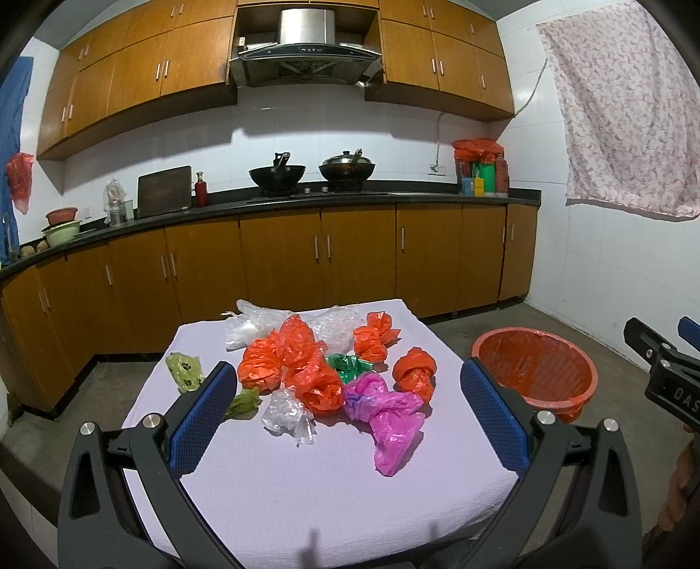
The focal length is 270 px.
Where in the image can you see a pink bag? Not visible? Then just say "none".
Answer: (x=390, y=416)
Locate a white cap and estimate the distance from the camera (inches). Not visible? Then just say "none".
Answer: none
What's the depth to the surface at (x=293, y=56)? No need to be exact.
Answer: 40 in
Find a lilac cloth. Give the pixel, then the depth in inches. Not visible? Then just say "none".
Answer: (x=306, y=482), 9 in
